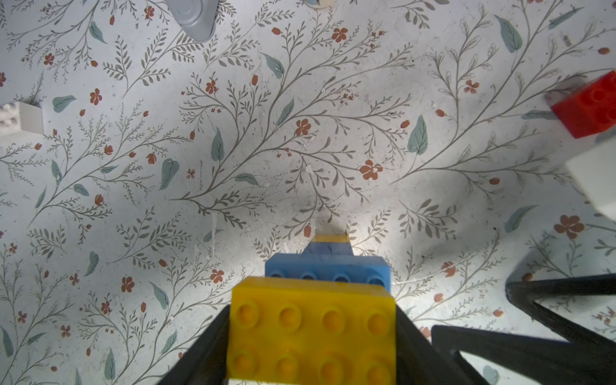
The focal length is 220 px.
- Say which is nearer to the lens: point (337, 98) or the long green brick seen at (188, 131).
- no long green brick in view
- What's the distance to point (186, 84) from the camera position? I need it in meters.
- approx. 0.231 m
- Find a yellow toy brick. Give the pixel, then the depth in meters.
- (312, 329), 0.075 m
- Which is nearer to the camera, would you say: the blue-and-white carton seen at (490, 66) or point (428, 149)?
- not found
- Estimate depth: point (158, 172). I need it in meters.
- approx. 0.232 m
